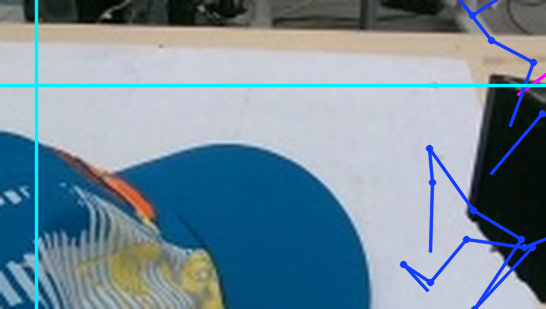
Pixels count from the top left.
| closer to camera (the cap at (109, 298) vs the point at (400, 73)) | The cap at (109, 298) |
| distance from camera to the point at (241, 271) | 0.256 m |
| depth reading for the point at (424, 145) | 0.349 m |
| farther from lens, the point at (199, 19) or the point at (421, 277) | The point at (199, 19) |
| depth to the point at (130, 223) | 0.175 m |
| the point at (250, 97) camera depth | 0.390 m |
